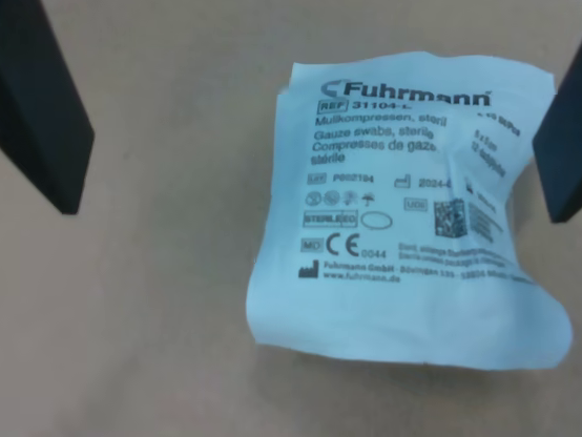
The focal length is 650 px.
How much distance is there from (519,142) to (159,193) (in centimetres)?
9.4

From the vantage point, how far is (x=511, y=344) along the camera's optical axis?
131 millimetres

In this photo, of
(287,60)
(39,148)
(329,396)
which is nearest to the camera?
(39,148)

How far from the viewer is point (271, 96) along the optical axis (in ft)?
0.634

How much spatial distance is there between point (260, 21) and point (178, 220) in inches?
2.85

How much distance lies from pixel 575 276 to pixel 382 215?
0.208 feet

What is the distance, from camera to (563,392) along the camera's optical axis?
15.9cm

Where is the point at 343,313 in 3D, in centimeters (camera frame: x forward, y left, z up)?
(13.4, -1.1, -2.0)

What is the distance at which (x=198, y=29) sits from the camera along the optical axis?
0.203 m

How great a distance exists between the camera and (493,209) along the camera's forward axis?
150 millimetres

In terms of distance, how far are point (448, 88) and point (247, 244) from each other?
0.215ft

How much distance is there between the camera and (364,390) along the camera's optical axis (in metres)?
0.158

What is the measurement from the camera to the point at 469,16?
0.207 meters

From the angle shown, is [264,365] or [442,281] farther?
[264,365]

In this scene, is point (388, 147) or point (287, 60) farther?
point (287, 60)

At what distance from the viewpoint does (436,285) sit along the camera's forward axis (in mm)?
134

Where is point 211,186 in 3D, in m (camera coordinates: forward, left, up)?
(0.180, 0.022, 0.009)

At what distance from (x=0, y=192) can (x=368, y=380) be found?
110 millimetres

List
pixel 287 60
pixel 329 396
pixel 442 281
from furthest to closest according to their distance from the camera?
pixel 287 60 → pixel 329 396 → pixel 442 281

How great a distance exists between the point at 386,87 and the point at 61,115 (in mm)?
87

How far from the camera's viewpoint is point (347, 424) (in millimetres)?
154

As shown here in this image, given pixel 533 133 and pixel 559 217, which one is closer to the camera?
pixel 559 217

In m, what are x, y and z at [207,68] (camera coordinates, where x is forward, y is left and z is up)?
(0.197, 0.025, 0.046)
